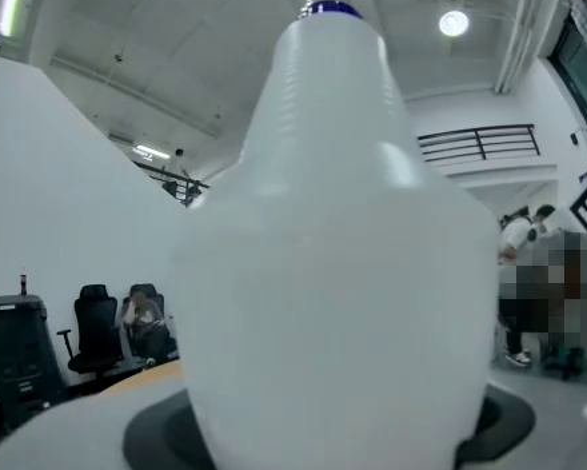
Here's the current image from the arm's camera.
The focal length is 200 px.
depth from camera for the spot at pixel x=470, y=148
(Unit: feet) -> 9.0
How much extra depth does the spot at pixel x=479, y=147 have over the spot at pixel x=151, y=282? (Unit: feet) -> 1.2
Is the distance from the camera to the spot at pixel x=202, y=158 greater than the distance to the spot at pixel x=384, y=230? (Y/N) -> Y.
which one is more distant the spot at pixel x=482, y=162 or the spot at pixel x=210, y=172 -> spot at pixel x=210, y=172
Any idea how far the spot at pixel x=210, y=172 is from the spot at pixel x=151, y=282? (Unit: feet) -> 16.0
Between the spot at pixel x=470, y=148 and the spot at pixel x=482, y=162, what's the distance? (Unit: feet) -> 1.4
